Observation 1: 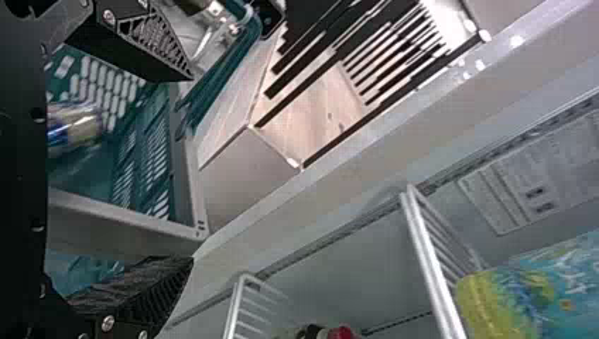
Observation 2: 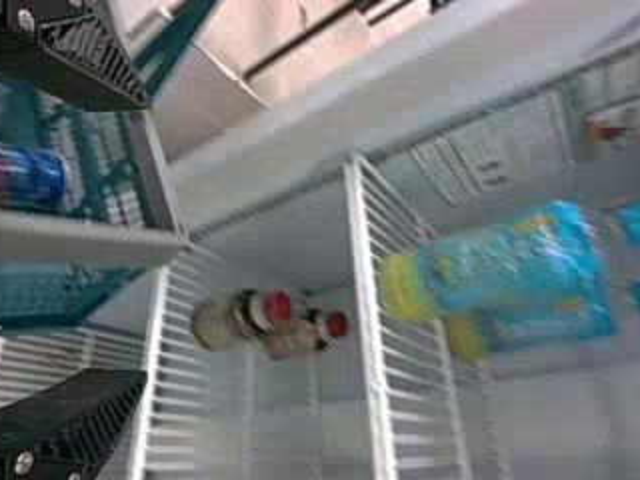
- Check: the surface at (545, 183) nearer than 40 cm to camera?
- nope
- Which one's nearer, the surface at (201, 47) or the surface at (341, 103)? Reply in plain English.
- It looks like the surface at (341, 103) is nearer.
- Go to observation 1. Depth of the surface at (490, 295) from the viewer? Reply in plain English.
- 22.7 cm, roughly.
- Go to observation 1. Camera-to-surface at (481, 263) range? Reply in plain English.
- About 41.5 cm.
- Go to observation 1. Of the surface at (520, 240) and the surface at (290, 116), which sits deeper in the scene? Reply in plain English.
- The more distant is the surface at (290, 116).
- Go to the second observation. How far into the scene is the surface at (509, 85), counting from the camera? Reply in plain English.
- It's 38.3 cm away.
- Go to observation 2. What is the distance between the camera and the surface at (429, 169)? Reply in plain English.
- Depth: 48.5 cm.
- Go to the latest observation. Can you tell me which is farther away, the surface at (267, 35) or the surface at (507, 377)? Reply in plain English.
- The surface at (267, 35) is farther.
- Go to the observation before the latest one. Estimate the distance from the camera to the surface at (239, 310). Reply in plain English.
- Depth: 42.5 cm.
